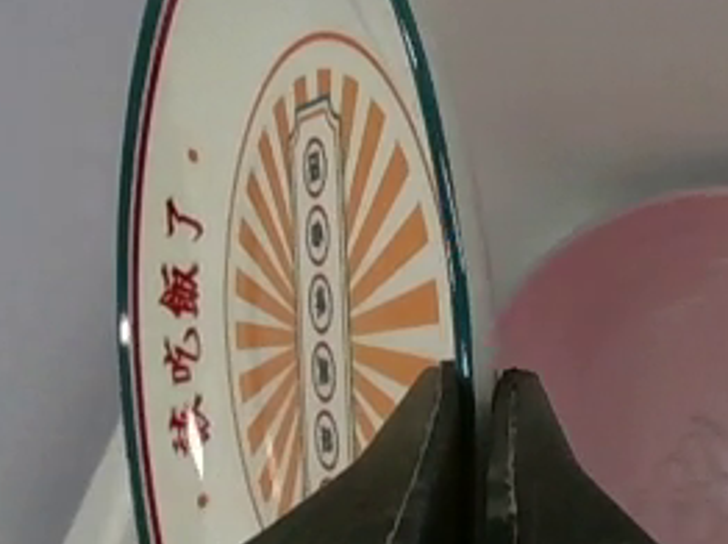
Looking at the spot at pixel (632,134) and the plate near (293,290), what sits nearer the lens is the plate near (293,290).
The range from the camera to the spot at pixel (726,537) is 31cm.
In camera coordinates, the spot at pixel (334,62) has a depth of 20cm.
